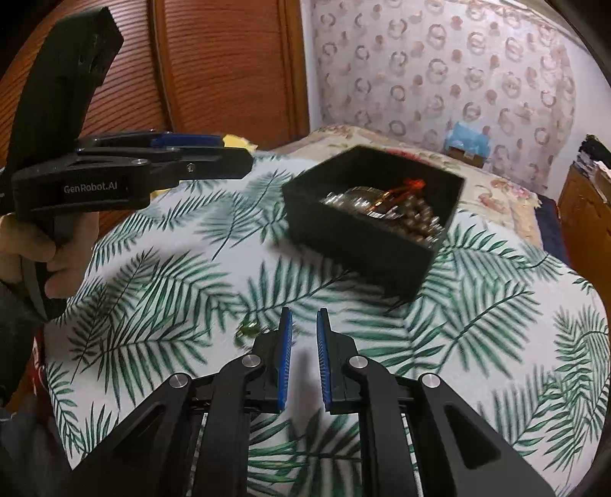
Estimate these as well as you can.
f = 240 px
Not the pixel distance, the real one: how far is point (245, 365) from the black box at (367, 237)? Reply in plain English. About 4.4 inches apart.
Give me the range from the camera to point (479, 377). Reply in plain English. Its depth is about 4.4 inches.
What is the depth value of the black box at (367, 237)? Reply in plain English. The camera is 6.0 inches from the black box at (367, 237).
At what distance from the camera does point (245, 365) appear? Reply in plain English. Roughly 2.9 inches from the viewpoint.
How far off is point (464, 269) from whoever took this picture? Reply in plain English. Roughly 6.9 inches.
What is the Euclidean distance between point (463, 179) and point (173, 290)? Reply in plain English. They're about 11.5 inches apart.
